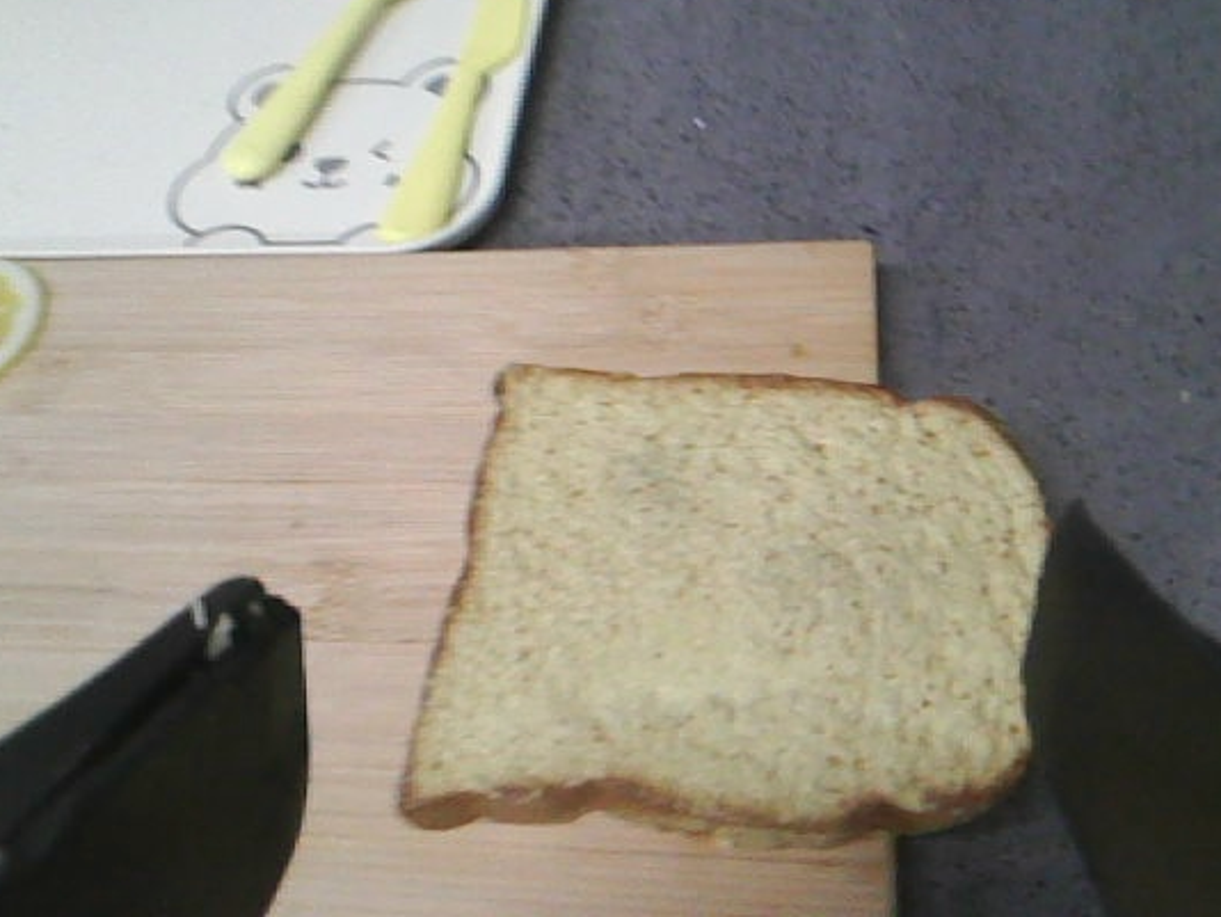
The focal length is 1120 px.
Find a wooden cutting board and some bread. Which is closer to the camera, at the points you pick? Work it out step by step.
Wooden cutting board: at (273, 419), depth ≈ 33.4 cm
Bread: at (741, 607), depth ≈ 26.6 cm
Compare the depths: 26.6 < 33.4
Closer to the camera: bread
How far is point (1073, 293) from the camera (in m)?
0.343
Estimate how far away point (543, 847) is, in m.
0.256
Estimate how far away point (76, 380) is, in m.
0.352
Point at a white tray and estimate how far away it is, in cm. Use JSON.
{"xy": [85, 72], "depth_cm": 46.9}
